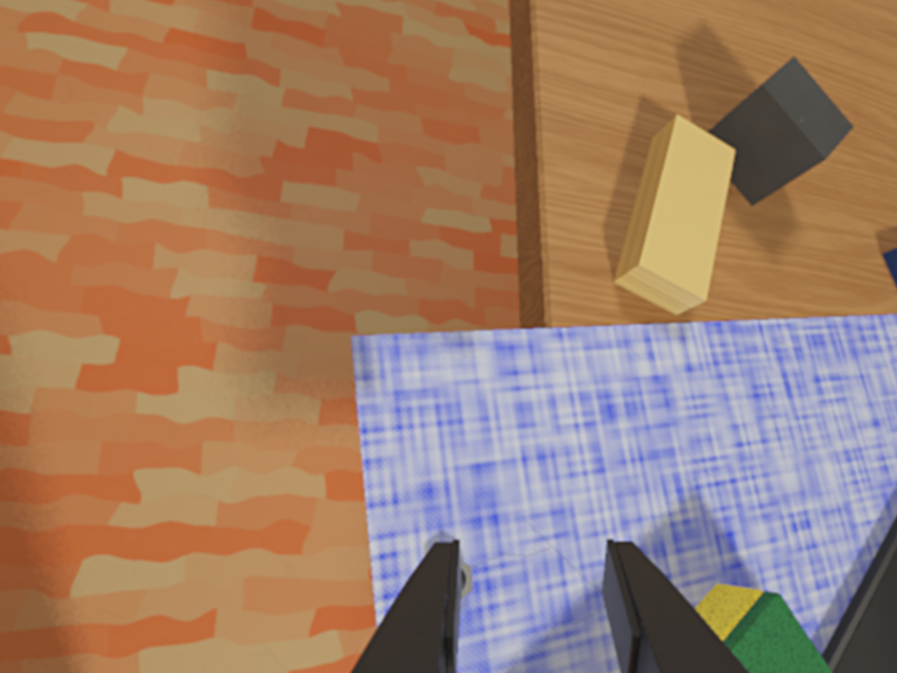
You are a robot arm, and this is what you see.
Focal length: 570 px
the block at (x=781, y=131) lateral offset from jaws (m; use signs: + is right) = 0.123
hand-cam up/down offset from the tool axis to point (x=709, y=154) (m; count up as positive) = 0.085
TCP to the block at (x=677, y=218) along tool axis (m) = 0.140
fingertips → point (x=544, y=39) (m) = 0.242
